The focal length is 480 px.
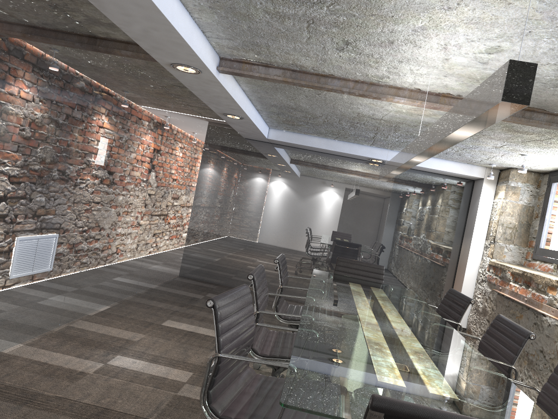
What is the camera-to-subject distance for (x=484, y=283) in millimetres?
5537

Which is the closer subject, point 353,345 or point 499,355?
point 353,345

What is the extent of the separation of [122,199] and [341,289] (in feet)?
7.04

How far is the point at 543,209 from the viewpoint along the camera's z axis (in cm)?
527

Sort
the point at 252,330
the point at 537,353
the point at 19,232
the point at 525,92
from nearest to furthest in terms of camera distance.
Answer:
the point at 525,92 → the point at 252,330 → the point at 19,232 → the point at 537,353

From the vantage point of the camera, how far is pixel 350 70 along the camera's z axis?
304cm

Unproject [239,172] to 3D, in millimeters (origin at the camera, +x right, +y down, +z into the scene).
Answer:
(-535, -499, 6549)

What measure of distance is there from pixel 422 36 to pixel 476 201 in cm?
413

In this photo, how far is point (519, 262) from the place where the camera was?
5.47 m

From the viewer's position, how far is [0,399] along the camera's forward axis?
2453 millimetres

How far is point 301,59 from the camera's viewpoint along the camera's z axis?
119 inches

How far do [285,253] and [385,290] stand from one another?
8.59 feet

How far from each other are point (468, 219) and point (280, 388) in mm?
4683

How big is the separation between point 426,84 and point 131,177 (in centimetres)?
273

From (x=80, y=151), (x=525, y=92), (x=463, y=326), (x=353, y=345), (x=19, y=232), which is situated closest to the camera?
(x=525, y=92)

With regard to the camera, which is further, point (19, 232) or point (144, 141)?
point (144, 141)

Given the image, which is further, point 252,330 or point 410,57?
point 410,57

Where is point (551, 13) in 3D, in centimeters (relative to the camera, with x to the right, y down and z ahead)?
(103, -74, 183)

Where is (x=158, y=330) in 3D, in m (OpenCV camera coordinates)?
(-1.02, 1.02, 4.07)

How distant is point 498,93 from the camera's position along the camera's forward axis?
132 cm

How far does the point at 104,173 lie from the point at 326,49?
2.15 metres

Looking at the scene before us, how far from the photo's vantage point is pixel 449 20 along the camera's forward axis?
2.06 meters

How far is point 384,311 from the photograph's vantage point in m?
3.03
